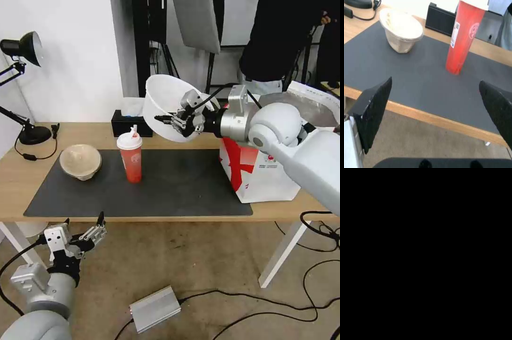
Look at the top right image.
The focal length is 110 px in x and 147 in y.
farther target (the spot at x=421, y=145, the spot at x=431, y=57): The spot at x=421, y=145
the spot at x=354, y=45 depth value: 35.5 cm
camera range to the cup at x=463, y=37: 33.5 cm
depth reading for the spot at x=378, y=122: 10.1 cm
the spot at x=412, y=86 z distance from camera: 30.6 cm
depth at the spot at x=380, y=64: 32.9 cm
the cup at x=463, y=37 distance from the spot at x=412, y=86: 18.3 cm
